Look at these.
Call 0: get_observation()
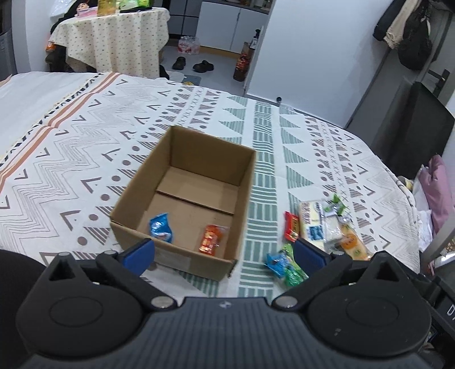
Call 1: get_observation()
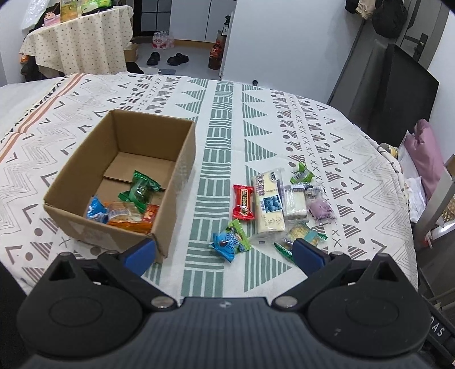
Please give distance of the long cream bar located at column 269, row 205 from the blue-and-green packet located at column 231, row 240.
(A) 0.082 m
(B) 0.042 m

(A)

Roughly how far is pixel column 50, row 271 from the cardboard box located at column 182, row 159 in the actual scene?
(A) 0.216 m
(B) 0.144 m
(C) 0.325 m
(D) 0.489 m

(A)

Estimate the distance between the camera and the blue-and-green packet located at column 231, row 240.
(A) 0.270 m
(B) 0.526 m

(A)

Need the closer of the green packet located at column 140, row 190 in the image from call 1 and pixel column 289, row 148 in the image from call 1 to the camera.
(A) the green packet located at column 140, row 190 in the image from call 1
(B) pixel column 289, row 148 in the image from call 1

(A)

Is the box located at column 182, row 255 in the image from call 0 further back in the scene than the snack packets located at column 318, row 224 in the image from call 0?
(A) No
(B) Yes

(A)

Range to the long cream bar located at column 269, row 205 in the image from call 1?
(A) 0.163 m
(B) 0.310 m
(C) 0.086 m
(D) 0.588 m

(B)

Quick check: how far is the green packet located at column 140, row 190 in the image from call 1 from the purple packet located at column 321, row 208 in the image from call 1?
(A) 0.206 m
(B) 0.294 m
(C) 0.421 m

(B)

